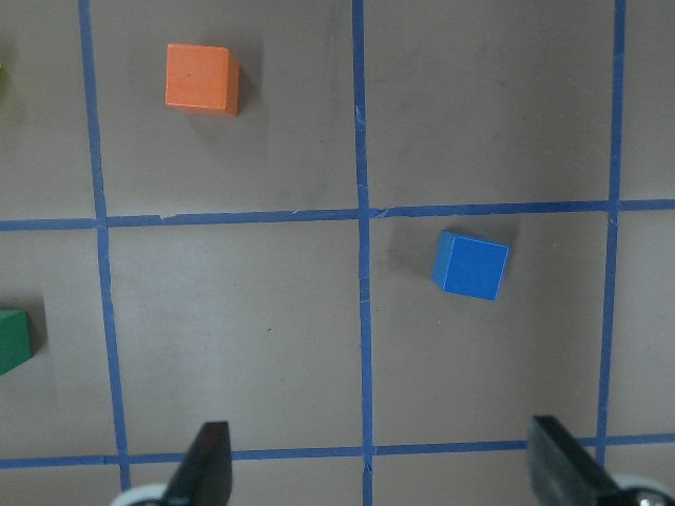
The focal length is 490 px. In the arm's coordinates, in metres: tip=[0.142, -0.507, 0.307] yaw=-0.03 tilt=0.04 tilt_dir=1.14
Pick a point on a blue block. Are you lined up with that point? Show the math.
Blue block: at (469, 266)
Spot straight below the gripper: (348, 290)
Error right in the image ≈ 0.103 m
Error up in the image ≈ 0.026 m
Image right, in the arm's axes = (cos(yaw), sin(yaw)) = (cos(-0.03), sin(-0.03)) = (1.000, -0.030)
Image up, in the arm's axes = (-sin(yaw), cos(yaw)) = (0.030, 1.000)
Move = error right · image right + error up · image up = 0.103 · (1.000, -0.030) + 0.026 · (0.030, 1.000) = (0.104, 0.023) m
Goal = tip + move = (0.142, -0.507) + (0.104, 0.023) = (0.246, -0.484) m
Distance to move = √(0.104² + 0.023²) = 0.107 m
Lined up (within 0.02 m)? 0.107 ≥ 0.02, so no
